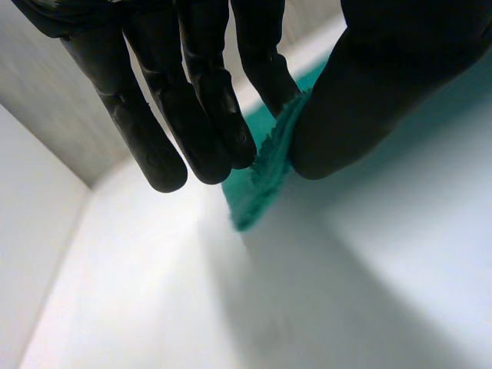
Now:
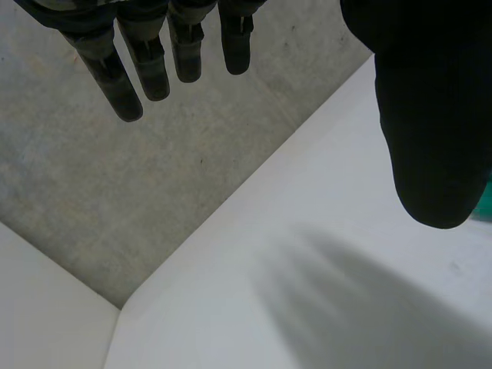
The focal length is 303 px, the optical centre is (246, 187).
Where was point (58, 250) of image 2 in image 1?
[32, 117]
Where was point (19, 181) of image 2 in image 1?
out of view
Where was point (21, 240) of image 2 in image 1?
out of view
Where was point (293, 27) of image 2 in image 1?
out of view
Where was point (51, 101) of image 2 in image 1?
out of view
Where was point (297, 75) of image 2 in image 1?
out of view
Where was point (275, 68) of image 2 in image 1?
out of view
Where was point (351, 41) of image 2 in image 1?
out of view
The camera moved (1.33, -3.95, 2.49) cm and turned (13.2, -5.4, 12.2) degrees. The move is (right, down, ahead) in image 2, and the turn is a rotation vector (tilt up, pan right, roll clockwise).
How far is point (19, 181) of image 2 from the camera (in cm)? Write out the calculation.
Same point in image 1: out of view, so can't triangulate
Depth ≈ 58.3 cm
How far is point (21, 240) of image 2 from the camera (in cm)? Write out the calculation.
Same point in image 1: out of view, so can't triangulate
Depth ≈ 57.7 cm
